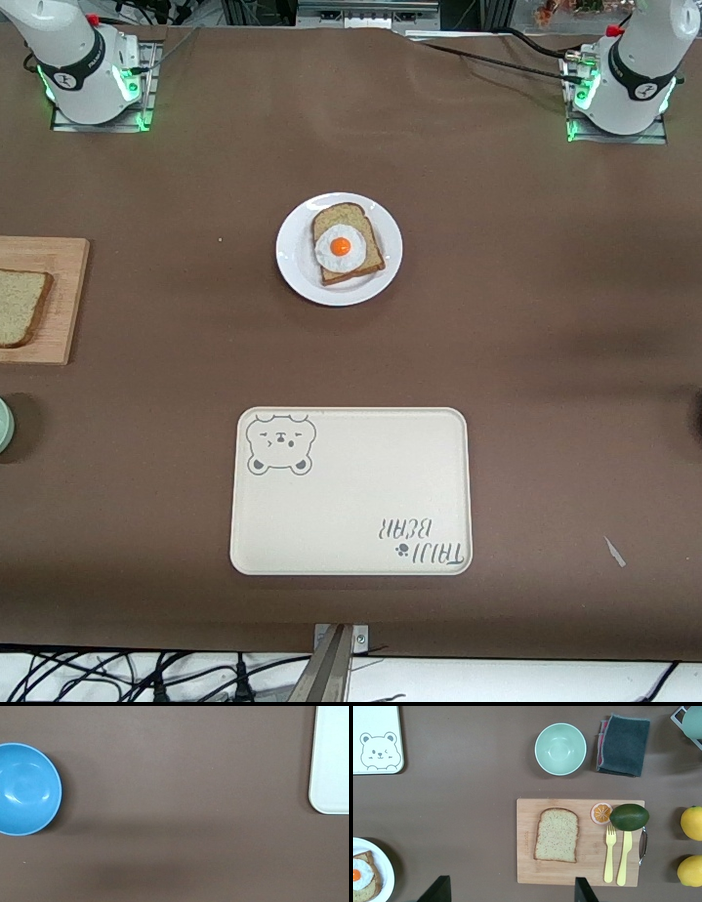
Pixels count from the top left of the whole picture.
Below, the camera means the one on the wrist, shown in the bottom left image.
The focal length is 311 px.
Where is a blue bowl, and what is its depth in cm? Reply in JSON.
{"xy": [15, 787], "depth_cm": 48.6}
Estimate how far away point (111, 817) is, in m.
0.507
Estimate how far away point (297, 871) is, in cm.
52.3
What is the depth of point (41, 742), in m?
0.489
